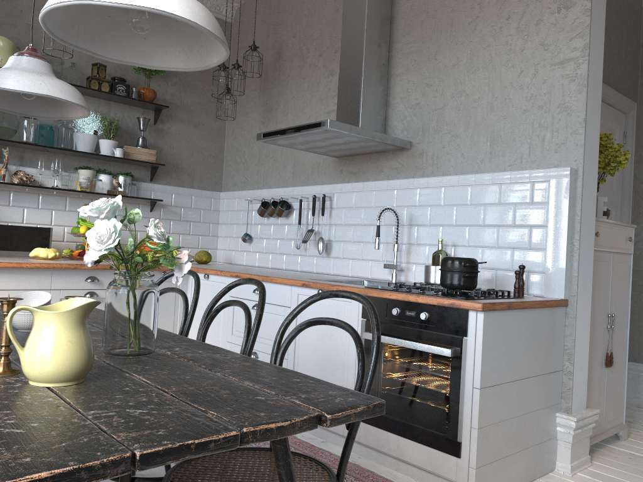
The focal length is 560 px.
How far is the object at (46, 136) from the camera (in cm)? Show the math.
Edge pixels: (45, 124), (45, 145)
True size ≈ 16.0 cm
Size in the image = 145 − 124 = 21 px
Depth = focal length × true size ÷ size in the image = 560 × 16.0 ÷ 21 = 426.7 cm
